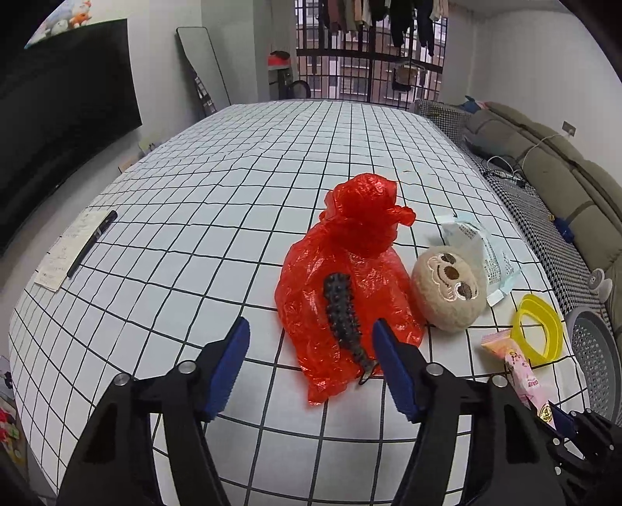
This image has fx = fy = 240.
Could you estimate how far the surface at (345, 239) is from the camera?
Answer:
roughly 13.5 centimetres
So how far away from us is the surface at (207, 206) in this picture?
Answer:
roughly 29.1 centimetres
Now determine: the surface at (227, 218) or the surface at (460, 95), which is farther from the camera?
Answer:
the surface at (460, 95)
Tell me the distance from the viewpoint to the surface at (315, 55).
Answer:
roughly 260.2 centimetres
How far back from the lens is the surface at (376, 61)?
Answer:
roughly 254.1 centimetres
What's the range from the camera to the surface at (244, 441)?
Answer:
roughly 11.7 centimetres
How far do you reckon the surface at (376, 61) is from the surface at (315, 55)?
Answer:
roughly 92.0 centimetres
